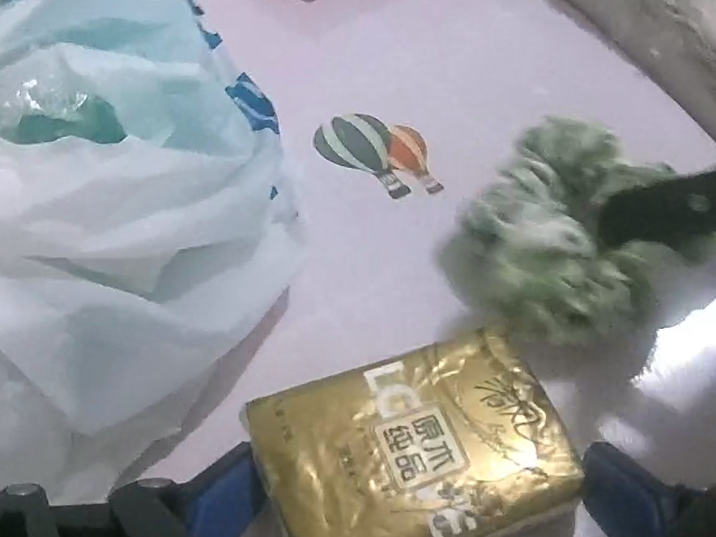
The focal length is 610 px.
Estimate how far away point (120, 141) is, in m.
0.13
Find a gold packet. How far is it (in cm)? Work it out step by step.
Pixel: (394, 466)
Endpoints: (277, 510), (549, 402)
Span in pixels = sqrt((549 - 277)**2 + (510 - 402)**2) = 293 px
Actual span ~ 6.7 cm
Distance = focal length * actual span / span in pixels = 610 * 6.7 / 293 = 13.9 cm
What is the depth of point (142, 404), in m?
0.13
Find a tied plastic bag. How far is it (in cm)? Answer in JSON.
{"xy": [35, 210], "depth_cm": 10.5}
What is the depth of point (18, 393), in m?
0.10
